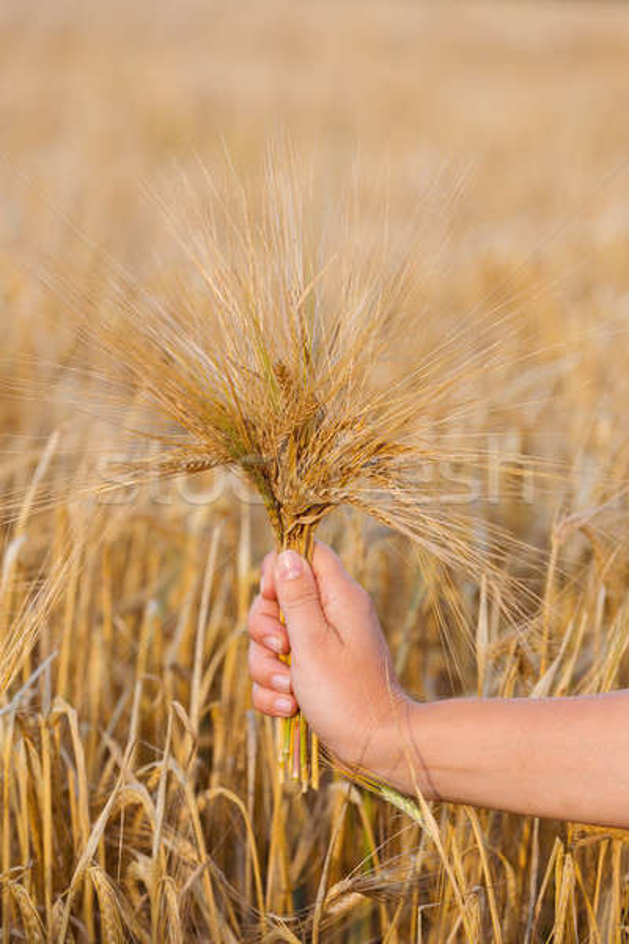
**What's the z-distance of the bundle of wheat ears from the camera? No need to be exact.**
889 mm

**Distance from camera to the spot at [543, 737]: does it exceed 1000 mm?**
No

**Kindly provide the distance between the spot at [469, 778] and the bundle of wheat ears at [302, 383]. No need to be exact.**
244 mm

